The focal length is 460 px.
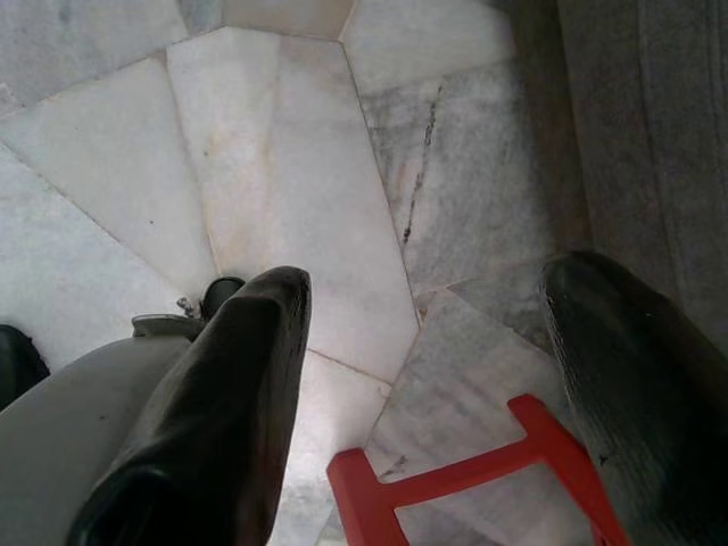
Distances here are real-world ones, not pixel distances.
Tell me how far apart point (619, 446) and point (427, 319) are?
611 millimetres

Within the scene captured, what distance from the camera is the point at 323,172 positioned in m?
0.640

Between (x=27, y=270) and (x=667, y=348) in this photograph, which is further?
(x=27, y=270)

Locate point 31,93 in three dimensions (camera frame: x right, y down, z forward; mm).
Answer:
(-423, -225, 582)

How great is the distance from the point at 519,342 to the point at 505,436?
0.485 feet

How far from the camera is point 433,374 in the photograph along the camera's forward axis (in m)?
0.689

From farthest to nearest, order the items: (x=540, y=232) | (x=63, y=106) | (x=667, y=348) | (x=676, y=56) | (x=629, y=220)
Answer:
(x=540, y=232) > (x=63, y=106) > (x=629, y=220) > (x=676, y=56) > (x=667, y=348)

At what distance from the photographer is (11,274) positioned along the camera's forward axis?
0.595 metres

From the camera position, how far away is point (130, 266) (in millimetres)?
613

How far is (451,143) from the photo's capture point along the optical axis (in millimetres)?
663

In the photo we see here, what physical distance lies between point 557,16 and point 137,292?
0.589 m

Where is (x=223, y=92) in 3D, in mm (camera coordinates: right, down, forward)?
(-188, -238, 612)

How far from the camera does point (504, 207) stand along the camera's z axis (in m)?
0.681

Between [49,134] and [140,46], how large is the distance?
16.3cm

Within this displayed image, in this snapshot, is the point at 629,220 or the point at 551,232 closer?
the point at 629,220

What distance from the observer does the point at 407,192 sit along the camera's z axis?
0.660 m

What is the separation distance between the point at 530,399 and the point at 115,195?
2.156 feet

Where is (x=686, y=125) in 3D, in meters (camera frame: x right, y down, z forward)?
(0.226, -0.102, 0.323)

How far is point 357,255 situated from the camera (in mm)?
657

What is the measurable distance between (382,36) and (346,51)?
56 millimetres

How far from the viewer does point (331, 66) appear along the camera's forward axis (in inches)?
24.80

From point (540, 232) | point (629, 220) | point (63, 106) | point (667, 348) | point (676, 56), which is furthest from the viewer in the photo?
point (540, 232)

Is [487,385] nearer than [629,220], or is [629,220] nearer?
[629,220]
